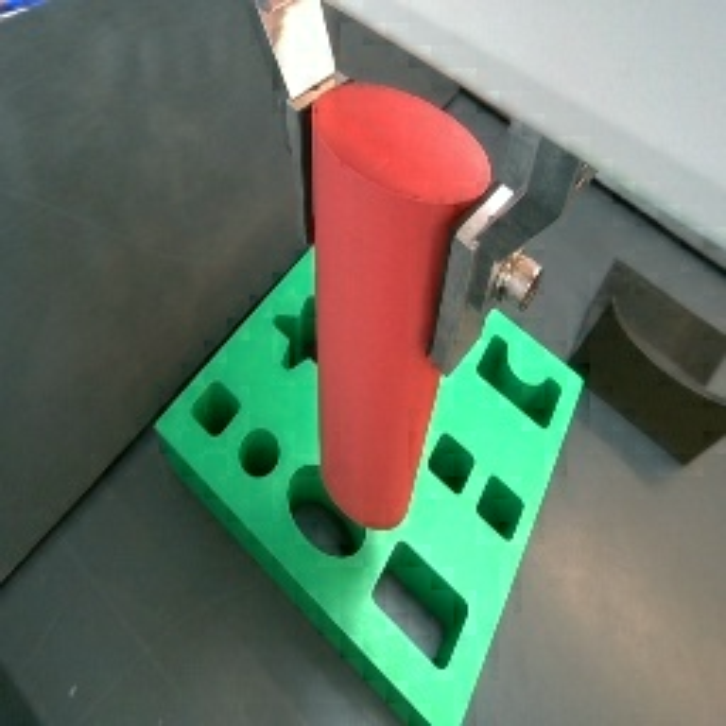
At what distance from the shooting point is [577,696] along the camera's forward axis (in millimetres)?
299

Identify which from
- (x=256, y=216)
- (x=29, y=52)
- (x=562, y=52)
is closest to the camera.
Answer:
(x=562, y=52)

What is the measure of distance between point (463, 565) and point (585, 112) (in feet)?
0.81

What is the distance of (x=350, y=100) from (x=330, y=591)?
0.674ft

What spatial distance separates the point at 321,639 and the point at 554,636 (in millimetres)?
166

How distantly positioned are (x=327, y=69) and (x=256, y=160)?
10.84 inches

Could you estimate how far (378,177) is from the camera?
0.11 m

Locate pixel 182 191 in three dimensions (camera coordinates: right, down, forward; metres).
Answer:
(-0.134, -0.102, 0.345)

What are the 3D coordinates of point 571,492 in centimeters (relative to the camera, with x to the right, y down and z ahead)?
(17.9, 7.8, 36.5)

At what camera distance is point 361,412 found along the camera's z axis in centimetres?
16.6

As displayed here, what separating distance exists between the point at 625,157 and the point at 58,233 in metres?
0.33

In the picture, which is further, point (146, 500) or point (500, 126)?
point (500, 126)

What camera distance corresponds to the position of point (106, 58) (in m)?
0.30

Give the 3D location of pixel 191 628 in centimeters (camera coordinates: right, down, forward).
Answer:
(-10.7, 12.9, 28.8)

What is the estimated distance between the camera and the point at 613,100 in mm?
62

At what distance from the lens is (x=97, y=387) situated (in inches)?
12.20

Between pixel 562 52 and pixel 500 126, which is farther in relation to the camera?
pixel 500 126

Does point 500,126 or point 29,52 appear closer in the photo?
point 29,52

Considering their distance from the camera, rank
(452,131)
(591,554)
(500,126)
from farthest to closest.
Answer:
(500,126), (591,554), (452,131)

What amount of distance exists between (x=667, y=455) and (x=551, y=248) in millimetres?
196

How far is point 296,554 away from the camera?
268mm

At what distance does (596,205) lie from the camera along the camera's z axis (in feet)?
1.76

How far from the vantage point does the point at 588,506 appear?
0.36 m
